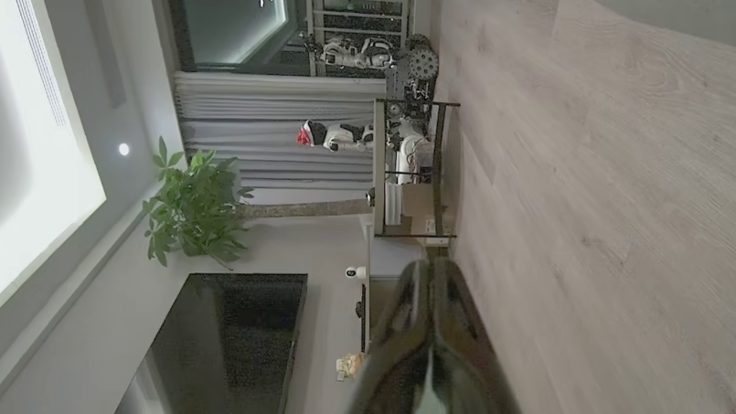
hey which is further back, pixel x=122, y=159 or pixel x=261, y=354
pixel x=122, y=159

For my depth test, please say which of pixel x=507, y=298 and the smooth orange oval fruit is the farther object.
I can't tell, because I don't see any smooth orange oval fruit.

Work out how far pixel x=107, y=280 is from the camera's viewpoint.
approximately 343 cm

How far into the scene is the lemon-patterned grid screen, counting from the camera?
The camera can't see the lemon-patterned grid screen from here.

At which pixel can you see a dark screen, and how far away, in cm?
x=210, y=366, 240 cm

